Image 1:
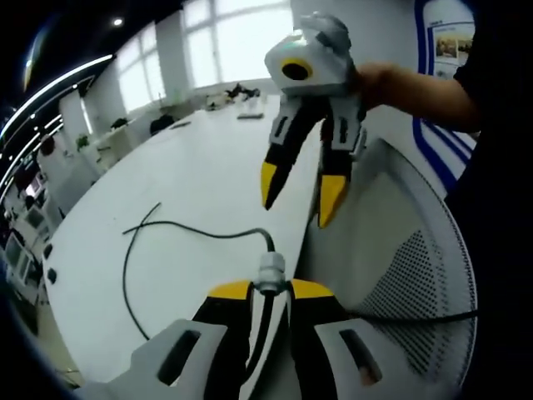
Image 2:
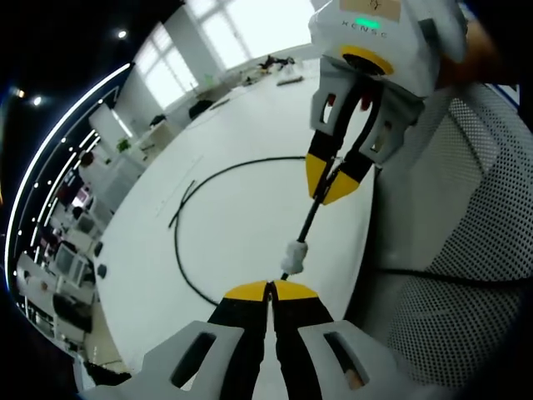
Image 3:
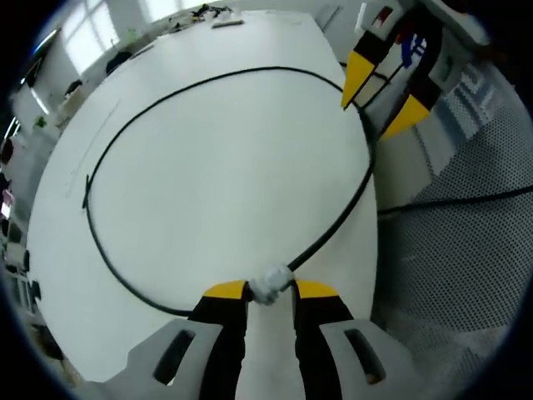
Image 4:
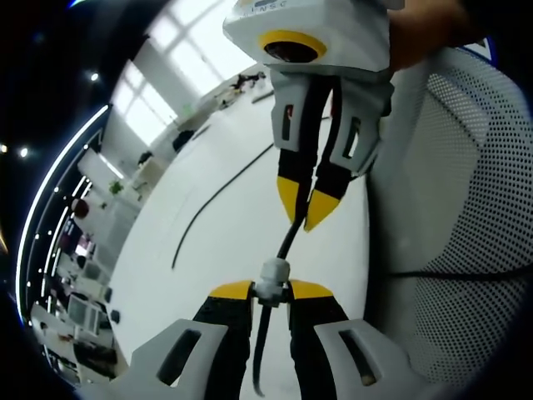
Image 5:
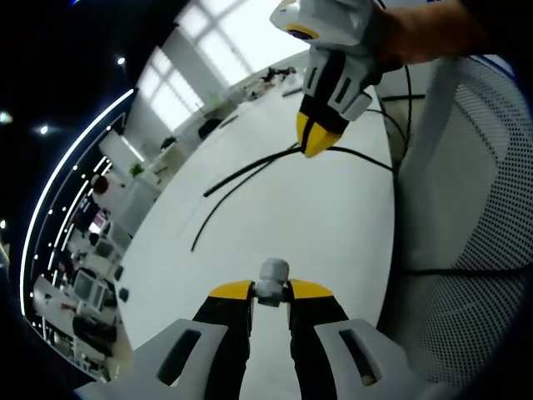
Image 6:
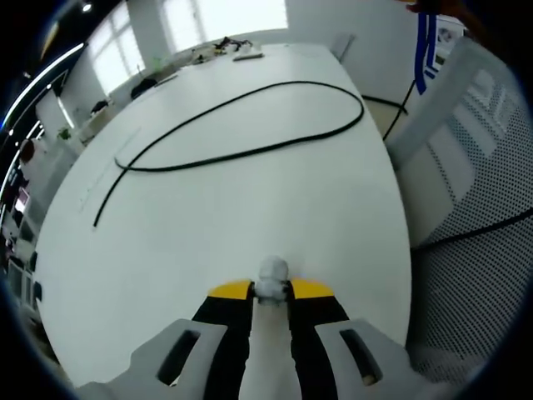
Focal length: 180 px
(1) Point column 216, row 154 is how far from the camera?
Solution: 23 centimeters
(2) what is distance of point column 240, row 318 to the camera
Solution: 6 centimeters
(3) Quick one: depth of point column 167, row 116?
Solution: 37 centimeters
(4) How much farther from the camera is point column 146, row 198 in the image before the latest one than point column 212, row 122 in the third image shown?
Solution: 93 centimeters
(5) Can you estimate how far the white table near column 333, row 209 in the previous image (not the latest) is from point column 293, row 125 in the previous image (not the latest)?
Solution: 41 centimeters
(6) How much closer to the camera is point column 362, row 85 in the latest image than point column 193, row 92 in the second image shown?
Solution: 80 centimeters
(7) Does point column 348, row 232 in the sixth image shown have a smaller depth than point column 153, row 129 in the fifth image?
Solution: yes
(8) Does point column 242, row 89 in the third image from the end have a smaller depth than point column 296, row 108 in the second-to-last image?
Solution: no
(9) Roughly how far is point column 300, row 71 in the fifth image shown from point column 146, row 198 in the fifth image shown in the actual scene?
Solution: 175 centimeters
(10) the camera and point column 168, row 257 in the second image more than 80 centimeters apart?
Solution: no
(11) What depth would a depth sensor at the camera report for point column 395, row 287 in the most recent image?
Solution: 11 centimeters
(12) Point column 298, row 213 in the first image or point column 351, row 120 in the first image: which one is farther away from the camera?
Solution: point column 298, row 213 in the first image
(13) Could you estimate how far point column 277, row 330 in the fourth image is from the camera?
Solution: 20 centimeters
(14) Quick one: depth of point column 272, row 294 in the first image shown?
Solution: 11 centimeters
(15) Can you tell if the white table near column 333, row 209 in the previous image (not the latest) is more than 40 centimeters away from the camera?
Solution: no
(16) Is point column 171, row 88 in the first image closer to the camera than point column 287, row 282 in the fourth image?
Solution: no
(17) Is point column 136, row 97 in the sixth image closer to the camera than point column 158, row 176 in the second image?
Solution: no
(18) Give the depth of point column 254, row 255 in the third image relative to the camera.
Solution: 16 centimeters
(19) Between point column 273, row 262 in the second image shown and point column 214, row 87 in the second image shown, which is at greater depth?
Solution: point column 214, row 87 in the second image shown
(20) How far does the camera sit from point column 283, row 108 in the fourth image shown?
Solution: 11 centimeters
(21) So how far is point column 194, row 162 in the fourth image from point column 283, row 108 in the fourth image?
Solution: 79 centimeters
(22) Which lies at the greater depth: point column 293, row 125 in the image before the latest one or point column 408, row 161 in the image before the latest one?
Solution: point column 293, row 125 in the image before the latest one
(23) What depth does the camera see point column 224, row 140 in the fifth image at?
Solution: 92 centimeters
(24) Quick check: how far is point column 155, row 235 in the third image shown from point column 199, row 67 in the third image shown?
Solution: 40 centimeters
